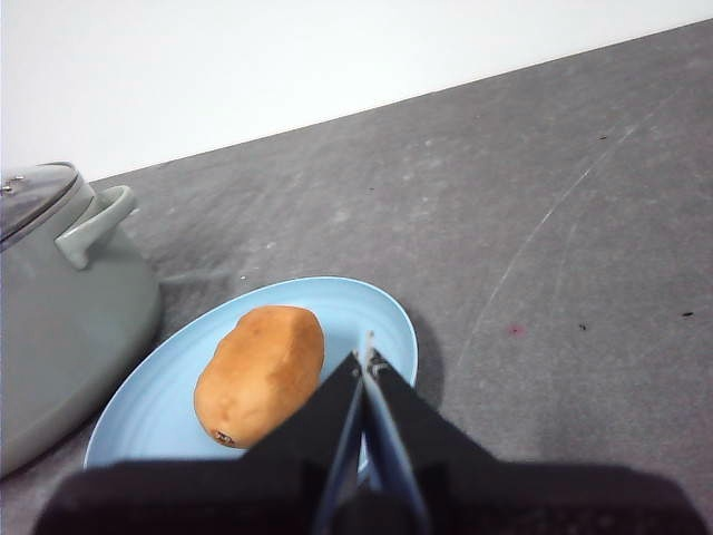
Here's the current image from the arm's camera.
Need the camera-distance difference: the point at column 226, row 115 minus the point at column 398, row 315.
515 millimetres
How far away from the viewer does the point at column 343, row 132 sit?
721 millimetres
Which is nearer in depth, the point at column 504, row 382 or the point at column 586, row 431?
The point at column 586, row 431
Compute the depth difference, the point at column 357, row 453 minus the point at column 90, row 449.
-174 millimetres
